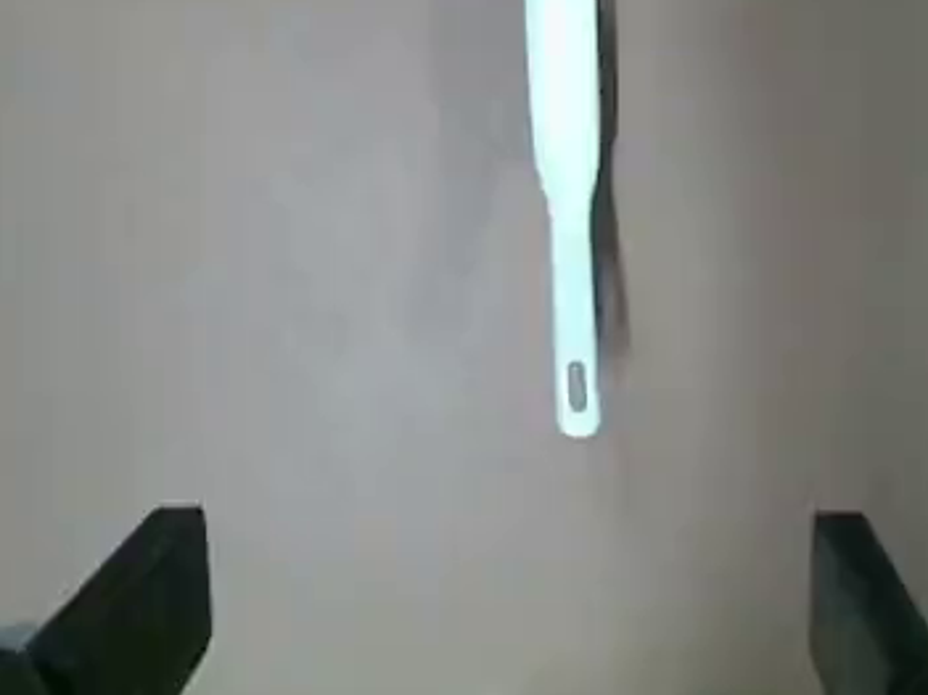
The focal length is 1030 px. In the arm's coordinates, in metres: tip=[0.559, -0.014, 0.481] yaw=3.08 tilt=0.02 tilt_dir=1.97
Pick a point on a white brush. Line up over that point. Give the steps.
White brush: pixel (567, 157)
Where the gripper would land: (562, 177)
Gap right in the picture: about 0.002 m
Gap up in the picture: about 0.011 m
Picture right, in the arm's axes = (cos(yaw), sin(yaw)) = (cos(3.08), sin(3.08)) = (-0.998, 0.062)
Picture up, in the arm's axes = (-sin(yaw), cos(yaw)) = (-0.062, -0.998)
Move = gap right * picture right + gap up * picture up = 0.002 * (-0.998, 0.062) + 0.011 * (-0.062, -0.998) = (-0.003, -0.011) m
New position = tip + move = (0.559, -0.014) + (-0.003, -0.011) = (0.556, -0.025) m
Distance to move = sqrt((-0.003)^2 + (-0.011)^2) = 0.011 m
Already lined up (within 0.02 m)? 0.011 < 0.02, so yes
